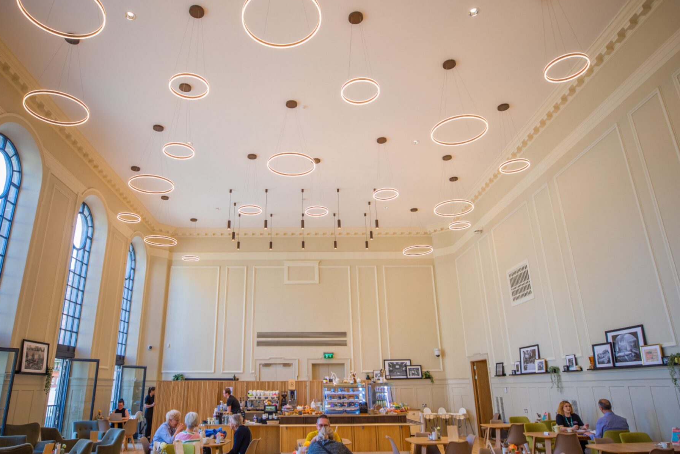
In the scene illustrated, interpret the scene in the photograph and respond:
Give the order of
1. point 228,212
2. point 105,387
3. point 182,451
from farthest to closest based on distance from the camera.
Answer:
point 228,212 → point 105,387 → point 182,451

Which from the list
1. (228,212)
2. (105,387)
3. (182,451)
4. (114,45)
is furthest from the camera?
(228,212)

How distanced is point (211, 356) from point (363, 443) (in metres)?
6.49

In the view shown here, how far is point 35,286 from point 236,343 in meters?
7.82

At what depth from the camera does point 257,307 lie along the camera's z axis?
52.0 ft

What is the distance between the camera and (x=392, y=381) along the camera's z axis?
15.4 meters

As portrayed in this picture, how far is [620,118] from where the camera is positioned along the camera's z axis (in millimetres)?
8287

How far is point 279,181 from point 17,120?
6.78 meters

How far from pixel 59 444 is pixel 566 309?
32.9 ft

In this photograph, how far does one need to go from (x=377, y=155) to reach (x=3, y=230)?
8831 millimetres

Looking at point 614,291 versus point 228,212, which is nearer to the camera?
point 614,291

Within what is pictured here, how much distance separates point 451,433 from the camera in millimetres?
7993

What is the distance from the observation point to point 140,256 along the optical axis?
1517 centimetres

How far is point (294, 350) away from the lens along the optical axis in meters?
15.5

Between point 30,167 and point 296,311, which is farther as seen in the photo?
point 296,311

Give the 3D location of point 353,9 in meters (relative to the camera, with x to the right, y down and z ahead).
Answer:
(0.19, -3.55, 7.42)

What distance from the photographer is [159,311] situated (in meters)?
15.0

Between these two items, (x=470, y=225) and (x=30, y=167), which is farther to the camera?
(x=470, y=225)

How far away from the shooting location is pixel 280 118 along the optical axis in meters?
10.1

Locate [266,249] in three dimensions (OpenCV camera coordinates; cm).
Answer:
(-285, 85, 1658)

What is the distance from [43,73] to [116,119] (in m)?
1.80

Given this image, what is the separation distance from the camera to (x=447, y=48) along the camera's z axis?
842 cm

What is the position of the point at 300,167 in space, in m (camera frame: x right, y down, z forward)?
(-0.88, -1.24, 9.41)
